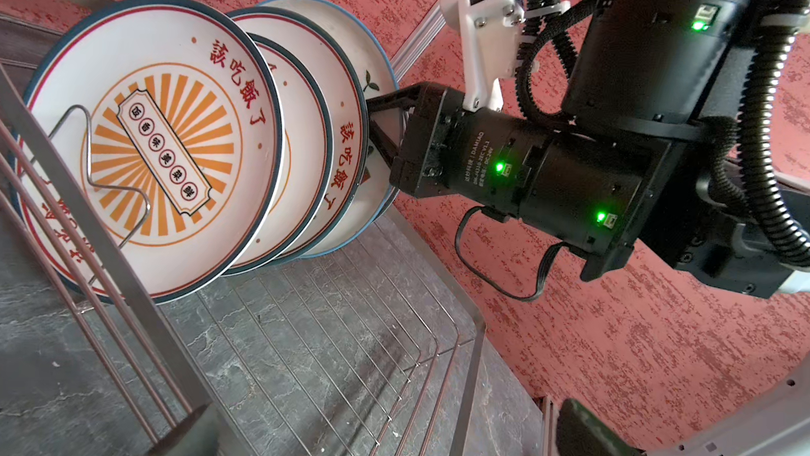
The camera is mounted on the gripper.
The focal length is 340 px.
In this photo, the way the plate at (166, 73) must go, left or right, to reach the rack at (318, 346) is right.
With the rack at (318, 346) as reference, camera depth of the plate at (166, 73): closer.
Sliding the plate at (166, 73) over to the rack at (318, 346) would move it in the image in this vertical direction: down.
